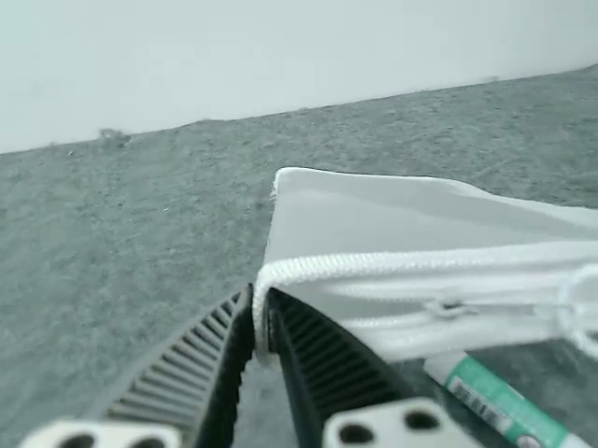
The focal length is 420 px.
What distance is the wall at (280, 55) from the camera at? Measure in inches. 16.1
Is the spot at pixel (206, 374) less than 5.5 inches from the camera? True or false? true
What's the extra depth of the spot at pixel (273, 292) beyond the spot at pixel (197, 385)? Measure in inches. 1.7
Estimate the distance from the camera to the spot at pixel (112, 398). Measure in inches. 3.2
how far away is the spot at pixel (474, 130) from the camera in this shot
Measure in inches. 14.0
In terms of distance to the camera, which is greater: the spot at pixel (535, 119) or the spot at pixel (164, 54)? spot at pixel (164, 54)
